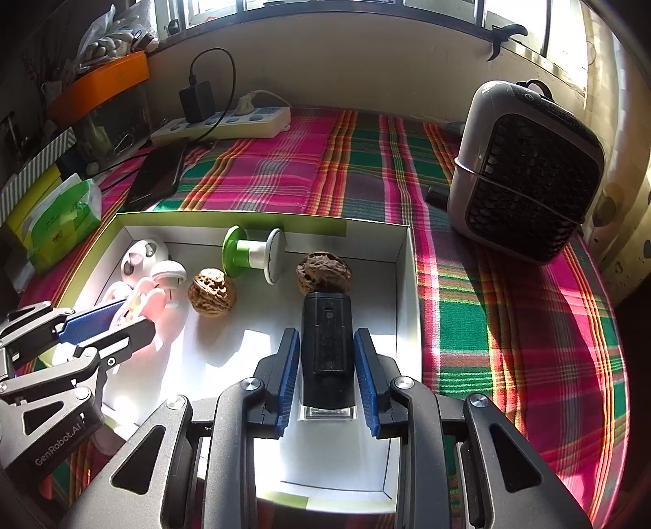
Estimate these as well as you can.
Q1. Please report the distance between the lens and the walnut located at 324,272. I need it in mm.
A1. 133 mm

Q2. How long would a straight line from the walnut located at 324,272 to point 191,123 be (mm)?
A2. 379 mm

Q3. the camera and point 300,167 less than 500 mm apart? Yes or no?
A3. Yes

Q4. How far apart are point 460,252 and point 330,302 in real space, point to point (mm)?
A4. 118 mm

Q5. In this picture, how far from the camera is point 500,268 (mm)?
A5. 165 mm

